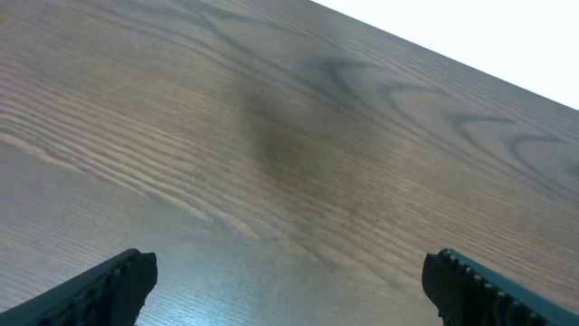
<question>Between point (x=505, y=110) and point (x=328, y=166), which is at greater depth?</question>
<answer>point (x=505, y=110)</answer>
<question>Between point (x=344, y=203) and point (x=418, y=28), which is at greater depth?</question>
<answer>point (x=418, y=28)</answer>
<question>Please tell me the depth of point (x=232, y=127) as seen from the camera. Give it in cm. Just the number.</question>
<answer>37.4</answer>
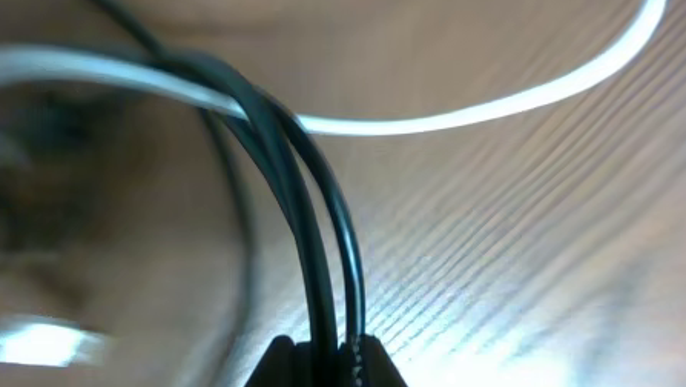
<question>Please tell me the depth of point (x=212, y=29) as seen from the camera. Give it in cm. Just the number.</question>
<answer>18.5</answer>
